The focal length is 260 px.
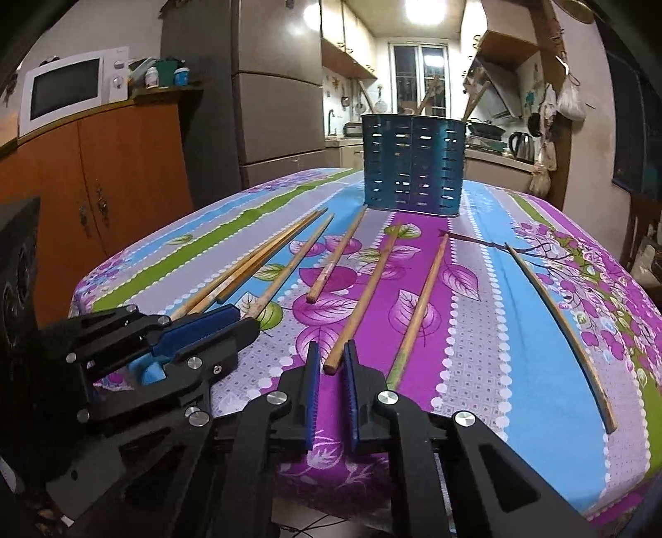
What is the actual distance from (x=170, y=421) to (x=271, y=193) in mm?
477

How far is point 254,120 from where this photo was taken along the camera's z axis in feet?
2.383

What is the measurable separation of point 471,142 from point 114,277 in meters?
2.223

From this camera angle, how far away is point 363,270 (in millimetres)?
208

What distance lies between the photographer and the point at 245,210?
390mm

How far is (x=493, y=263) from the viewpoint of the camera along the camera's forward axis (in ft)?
0.681

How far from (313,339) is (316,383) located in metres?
0.047

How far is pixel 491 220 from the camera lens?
1.020 feet

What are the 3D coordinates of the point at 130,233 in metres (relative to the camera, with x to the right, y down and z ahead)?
(-0.663, -0.162, 0.647)

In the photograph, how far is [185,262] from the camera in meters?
0.245

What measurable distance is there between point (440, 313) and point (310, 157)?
109.2 centimetres

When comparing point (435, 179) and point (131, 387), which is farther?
point (435, 179)

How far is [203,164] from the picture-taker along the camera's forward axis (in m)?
0.861

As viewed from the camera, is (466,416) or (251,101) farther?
(251,101)

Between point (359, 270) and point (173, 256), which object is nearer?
point (359, 270)

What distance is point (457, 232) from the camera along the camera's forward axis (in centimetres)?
27.3

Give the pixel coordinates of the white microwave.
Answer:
[70, 89]

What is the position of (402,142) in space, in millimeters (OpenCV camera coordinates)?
(96, -184, 291)
